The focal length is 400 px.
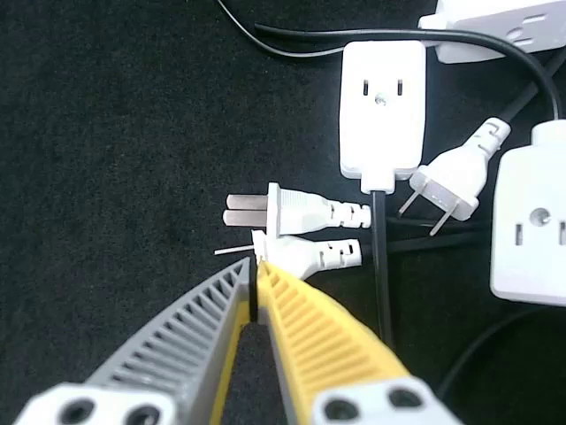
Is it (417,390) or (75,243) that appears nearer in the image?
(417,390)

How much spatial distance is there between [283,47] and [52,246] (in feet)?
0.420

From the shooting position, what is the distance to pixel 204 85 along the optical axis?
0.176 meters

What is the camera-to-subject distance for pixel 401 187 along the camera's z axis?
0.497ft

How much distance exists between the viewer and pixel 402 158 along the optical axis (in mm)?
135

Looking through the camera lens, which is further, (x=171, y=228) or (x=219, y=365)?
(x=171, y=228)

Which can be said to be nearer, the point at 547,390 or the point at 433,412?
the point at 433,412

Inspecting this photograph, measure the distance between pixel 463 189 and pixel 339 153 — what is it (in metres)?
0.048

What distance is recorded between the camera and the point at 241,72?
0.175 metres

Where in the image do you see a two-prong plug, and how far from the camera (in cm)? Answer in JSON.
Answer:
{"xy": [305, 257], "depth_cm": 13.6}

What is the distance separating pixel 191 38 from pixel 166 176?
0.067 m

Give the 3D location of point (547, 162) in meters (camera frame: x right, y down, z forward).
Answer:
(0.081, -0.014, 0.120)

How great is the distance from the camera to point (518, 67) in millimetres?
158

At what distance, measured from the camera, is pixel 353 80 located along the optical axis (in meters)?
0.142

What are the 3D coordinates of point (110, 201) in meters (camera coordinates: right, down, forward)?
(-0.067, -0.003, 0.167)

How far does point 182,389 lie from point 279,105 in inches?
4.71

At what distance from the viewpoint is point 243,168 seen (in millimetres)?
163

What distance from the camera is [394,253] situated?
0.480 ft
